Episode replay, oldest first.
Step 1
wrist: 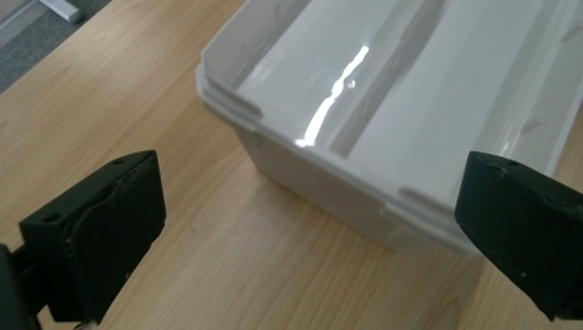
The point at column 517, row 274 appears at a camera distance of 69 mm.
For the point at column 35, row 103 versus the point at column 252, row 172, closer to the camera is the point at column 252, row 172.
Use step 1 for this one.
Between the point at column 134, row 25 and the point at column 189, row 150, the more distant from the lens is the point at column 134, row 25.
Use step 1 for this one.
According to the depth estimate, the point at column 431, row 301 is 232 mm from the camera.
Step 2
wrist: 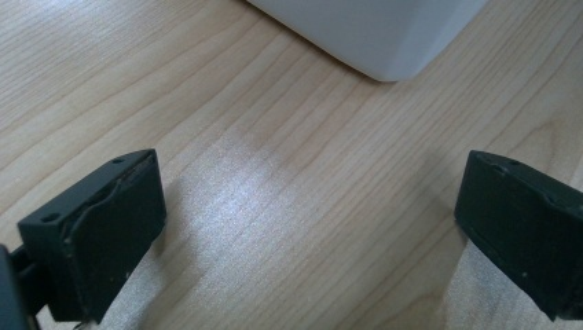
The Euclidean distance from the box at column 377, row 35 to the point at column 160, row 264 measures 100 mm.
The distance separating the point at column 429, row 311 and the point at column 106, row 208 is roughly 91 mm.
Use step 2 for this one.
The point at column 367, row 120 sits 113 mm from the camera.
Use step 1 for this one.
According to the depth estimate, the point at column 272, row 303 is 239 mm from the camera.
